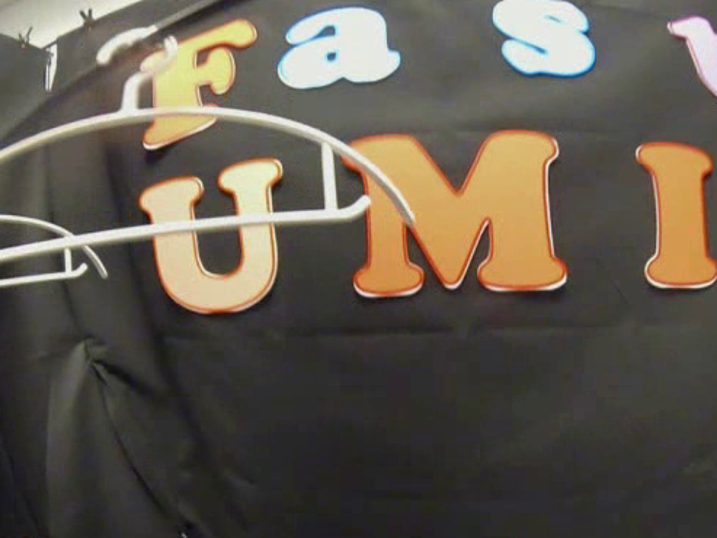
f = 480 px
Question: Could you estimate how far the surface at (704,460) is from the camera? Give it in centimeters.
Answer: Around 70.9cm.

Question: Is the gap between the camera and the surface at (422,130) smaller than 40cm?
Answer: Nope.

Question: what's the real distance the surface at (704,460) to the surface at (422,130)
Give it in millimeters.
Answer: 953mm

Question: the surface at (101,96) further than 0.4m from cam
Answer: Yep.

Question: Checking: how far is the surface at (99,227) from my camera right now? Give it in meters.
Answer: I'd estimate 0.967m.

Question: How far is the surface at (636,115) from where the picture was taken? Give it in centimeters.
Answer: Close to 77.5cm.

